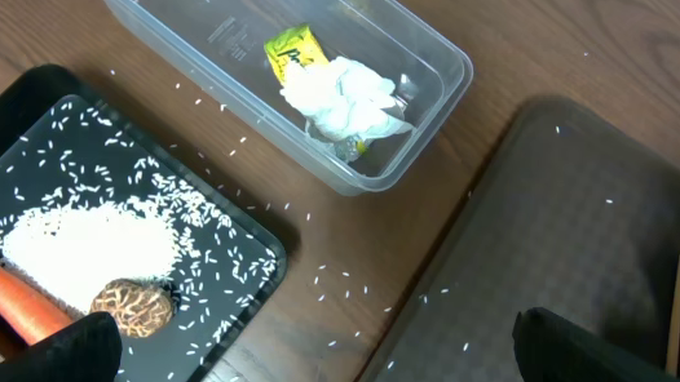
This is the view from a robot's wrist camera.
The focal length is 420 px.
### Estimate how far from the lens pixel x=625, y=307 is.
389 mm

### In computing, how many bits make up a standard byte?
Eight

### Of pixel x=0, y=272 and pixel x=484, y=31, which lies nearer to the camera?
pixel x=0, y=272

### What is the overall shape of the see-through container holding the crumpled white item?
Rectangular with rounded corners

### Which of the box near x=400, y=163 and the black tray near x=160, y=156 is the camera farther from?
the black tray

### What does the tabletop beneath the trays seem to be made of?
It seems to be made of wood, or a wood-look material.

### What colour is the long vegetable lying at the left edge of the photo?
Orange

